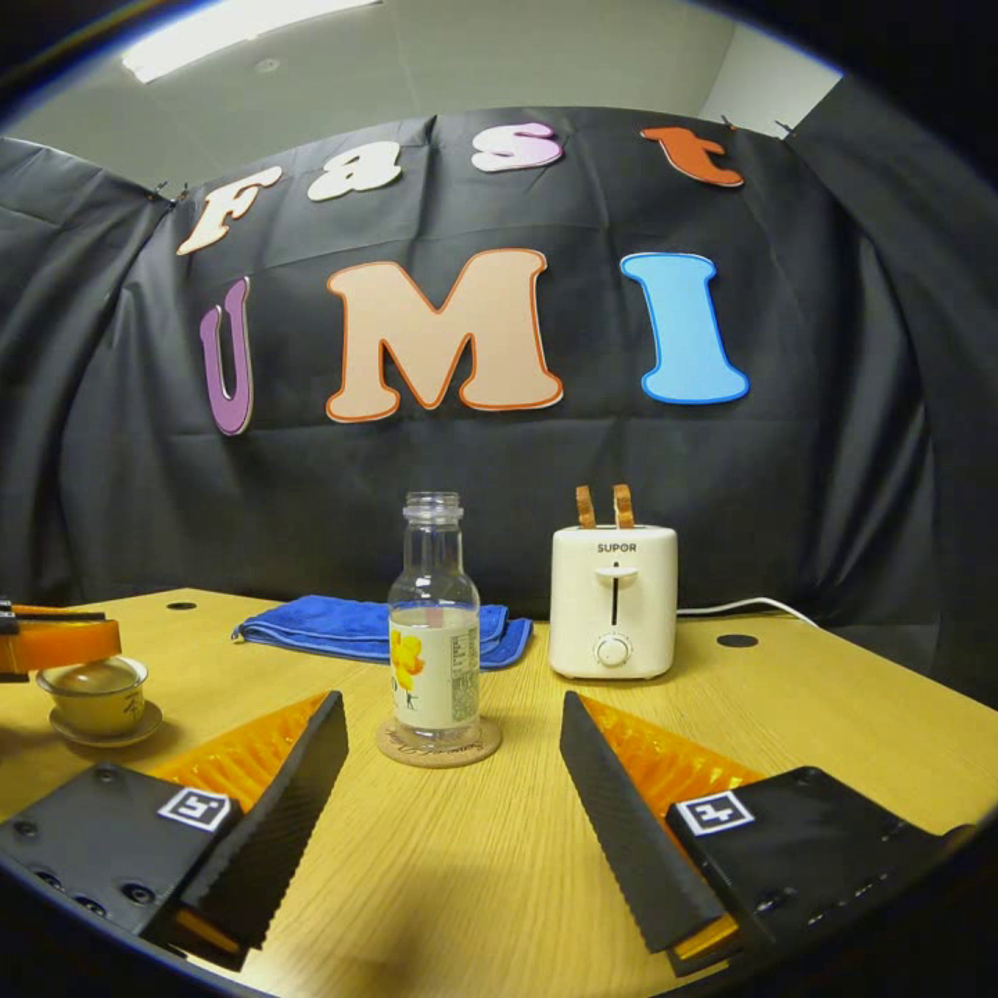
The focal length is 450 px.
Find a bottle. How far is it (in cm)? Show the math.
Pixel: (431, 600)
Edge pixels: (390, 621), (478, 621)
Size in the image = 478 − 390 = 88 px
True size ≈ 4.8 cm
Distance = focal length × true size ÷ size in the image = 450 × 4.8 ÷ 88 = 24.5 cm
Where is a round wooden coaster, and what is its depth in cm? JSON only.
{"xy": [431, 760], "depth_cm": 22.0}
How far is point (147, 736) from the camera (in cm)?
19.9
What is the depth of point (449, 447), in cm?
55.9
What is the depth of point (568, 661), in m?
0.344
